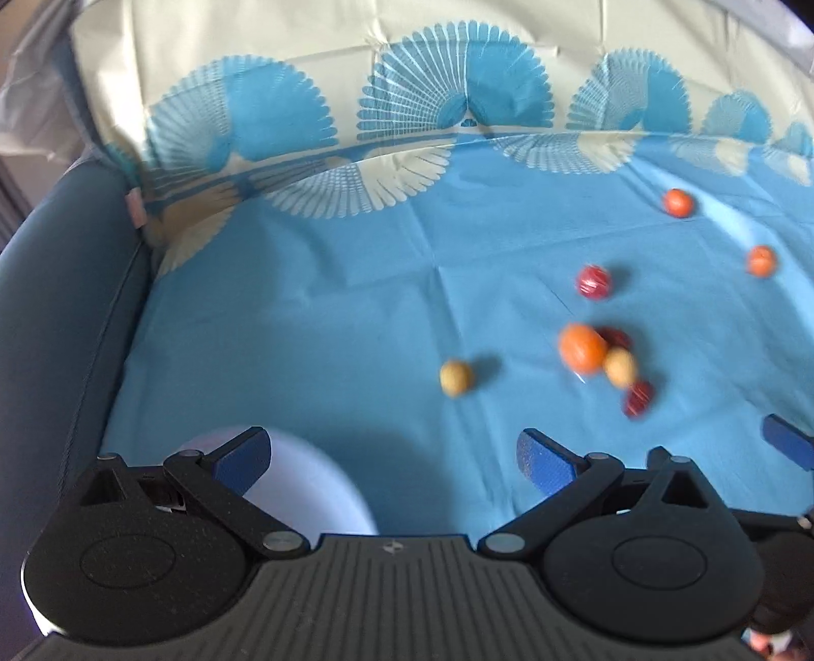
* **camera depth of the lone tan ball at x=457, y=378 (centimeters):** 26.3
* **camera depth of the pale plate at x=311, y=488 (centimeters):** 22.7
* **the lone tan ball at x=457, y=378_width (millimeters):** 25
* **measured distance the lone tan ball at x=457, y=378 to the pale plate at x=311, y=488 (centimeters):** 12.5
